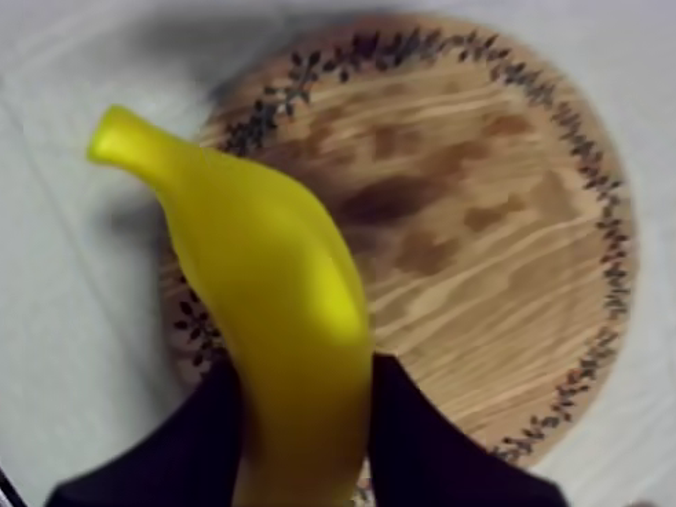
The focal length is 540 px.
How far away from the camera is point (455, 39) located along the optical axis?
29.4cm

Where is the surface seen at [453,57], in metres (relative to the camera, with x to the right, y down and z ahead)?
(0.069, -0.116, 0.296)

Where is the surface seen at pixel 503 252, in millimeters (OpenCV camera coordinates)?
(102, 0, 320)

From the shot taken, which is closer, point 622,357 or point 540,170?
point 540,170

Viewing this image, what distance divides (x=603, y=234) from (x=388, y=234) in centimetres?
14.7

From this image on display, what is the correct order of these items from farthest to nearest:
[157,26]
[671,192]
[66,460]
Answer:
[671,192] > [66,460] > [157,26]

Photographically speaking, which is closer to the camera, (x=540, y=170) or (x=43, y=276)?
(x=43, y=276)

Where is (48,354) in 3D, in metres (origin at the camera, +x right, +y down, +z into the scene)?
(-0.176, 0.062, 0.288)

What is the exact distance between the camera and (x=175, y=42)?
277 millimetres

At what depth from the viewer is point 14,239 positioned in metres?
0.277

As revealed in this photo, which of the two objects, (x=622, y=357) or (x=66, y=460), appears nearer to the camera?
(x=66, y=460)

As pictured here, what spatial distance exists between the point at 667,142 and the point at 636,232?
0.076 m

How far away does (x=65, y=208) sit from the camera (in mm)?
279

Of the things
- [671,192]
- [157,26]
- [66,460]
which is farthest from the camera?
[671,192]

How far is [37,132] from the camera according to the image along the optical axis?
10.66 inches

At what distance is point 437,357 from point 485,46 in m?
0.192

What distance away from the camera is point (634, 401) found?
356mm

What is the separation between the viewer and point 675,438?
370 mm

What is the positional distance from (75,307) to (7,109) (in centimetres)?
12.7

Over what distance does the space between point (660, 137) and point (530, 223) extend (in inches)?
5.16

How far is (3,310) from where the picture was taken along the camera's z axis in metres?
0.280

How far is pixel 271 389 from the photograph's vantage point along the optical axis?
11.6 cm

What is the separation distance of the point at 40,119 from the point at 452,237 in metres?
0.254
